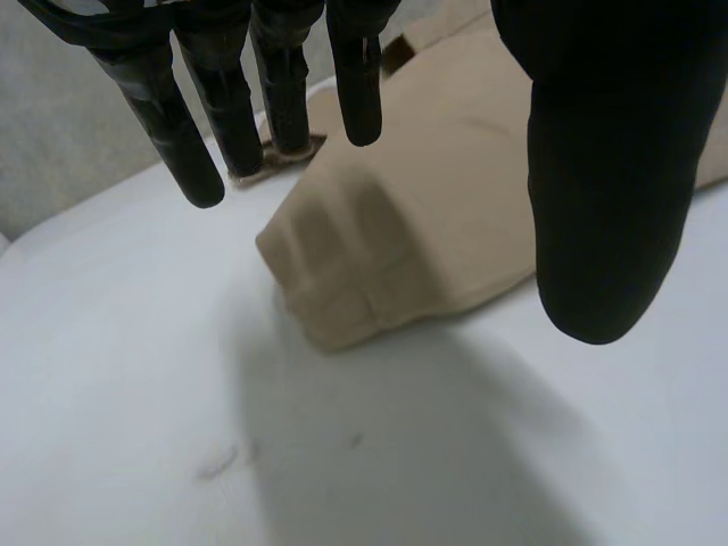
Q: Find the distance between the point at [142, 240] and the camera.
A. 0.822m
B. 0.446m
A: B. 0.446m
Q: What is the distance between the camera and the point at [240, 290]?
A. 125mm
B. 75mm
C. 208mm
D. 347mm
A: D. 347mm
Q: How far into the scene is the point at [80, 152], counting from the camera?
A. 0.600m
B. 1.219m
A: A. 0.600m
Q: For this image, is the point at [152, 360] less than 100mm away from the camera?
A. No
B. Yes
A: A. No
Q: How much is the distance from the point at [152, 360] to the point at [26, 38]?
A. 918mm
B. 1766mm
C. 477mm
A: C. 477mm
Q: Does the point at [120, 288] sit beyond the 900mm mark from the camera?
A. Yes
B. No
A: B. No
